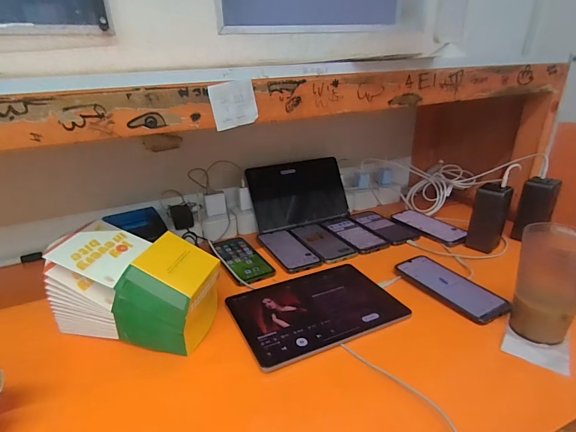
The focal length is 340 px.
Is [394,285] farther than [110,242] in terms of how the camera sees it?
Yes

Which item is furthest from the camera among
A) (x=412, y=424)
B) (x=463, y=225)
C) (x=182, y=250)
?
(x=463, y=225)

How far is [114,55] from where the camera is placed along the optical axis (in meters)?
0.652

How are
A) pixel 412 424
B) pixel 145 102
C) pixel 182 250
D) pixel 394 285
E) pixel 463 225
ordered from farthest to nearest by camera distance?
1. pixel 463 225
2. pixel 394 285
3. pixel 182 250
4. pixel 145 102
5. pixel 412 424

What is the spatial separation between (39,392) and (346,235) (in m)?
0.595

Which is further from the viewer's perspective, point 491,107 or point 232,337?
point 491,107

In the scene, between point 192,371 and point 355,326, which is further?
point 355,326

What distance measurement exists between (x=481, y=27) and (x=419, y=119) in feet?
1.560

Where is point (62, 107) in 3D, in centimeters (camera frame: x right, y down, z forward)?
(-25.0, -11.9, 36.5)

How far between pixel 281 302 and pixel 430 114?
28.92 inches

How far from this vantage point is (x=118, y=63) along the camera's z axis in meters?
0.660

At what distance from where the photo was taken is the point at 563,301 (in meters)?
0.438

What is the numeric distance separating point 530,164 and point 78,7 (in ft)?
3.125

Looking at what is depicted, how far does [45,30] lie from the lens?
598 millimetres

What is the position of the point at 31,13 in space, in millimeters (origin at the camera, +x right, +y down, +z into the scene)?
(-450, -352, 580)

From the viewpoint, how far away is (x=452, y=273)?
59.5cm

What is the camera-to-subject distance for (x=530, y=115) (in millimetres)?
747

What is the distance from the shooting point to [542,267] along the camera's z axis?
1.476ft

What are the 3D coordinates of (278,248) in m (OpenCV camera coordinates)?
(-0.021, 0.070, 0.701)

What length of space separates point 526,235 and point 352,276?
0.256m

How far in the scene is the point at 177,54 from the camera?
696 mm

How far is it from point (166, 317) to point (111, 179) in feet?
1.607

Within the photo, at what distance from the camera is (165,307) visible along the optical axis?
0.420m
